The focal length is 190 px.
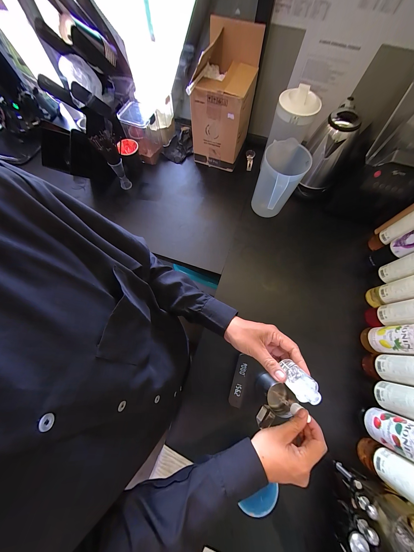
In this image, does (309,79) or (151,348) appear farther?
(309,79)

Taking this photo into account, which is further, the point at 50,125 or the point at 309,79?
the point at 309,79

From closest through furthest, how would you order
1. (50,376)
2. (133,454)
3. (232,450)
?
(50,376) → (133,454) → (232,450)

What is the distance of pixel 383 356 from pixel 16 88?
148.8 centimetres

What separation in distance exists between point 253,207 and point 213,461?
0.713 metres

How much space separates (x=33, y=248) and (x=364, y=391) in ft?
2.614

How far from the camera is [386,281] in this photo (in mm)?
550

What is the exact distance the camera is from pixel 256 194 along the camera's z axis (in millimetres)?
651

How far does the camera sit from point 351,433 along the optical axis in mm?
496

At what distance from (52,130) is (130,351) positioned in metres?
0.669

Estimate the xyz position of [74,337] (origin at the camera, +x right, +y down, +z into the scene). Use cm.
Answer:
(-12.8, 5.9, 18.0)

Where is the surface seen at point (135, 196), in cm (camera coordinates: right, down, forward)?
(-28.4, -31.6, 73.7)

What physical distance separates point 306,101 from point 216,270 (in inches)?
22.25

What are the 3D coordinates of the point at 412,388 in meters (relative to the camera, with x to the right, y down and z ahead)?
(0.442, 0.242, 0.402)

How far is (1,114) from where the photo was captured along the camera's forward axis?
74.3cm

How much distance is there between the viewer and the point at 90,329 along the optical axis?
0.196 m

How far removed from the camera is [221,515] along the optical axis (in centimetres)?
43.1

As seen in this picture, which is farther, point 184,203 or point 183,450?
point 184,203

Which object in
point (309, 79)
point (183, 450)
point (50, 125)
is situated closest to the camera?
point (183, 450)

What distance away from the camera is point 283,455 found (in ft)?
0.965

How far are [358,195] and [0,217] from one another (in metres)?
0.869

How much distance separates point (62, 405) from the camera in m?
0.159

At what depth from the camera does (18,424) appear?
0.129 meters
